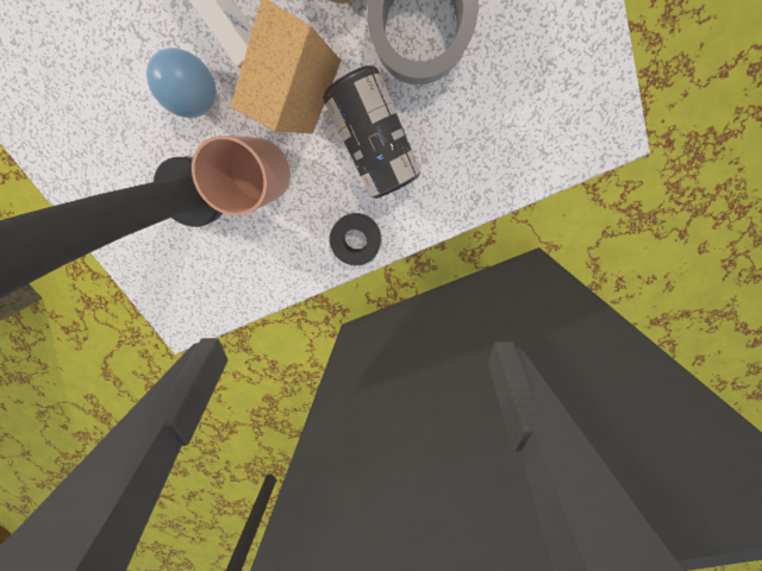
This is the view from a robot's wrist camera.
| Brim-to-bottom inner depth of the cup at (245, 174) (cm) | 7.7cm |
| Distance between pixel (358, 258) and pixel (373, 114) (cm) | 17.8cm |
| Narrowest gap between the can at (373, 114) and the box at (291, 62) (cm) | 0.5cm |
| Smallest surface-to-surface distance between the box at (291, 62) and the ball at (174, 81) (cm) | 6.8cm |
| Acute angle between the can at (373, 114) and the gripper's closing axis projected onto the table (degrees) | 64 degrees |
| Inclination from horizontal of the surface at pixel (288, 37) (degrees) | 0 degrees |
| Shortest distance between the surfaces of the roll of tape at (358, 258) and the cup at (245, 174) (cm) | 7.6cm |
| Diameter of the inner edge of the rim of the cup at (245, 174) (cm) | 7.6cm |
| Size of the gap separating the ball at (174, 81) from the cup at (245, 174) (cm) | 3.7cm |
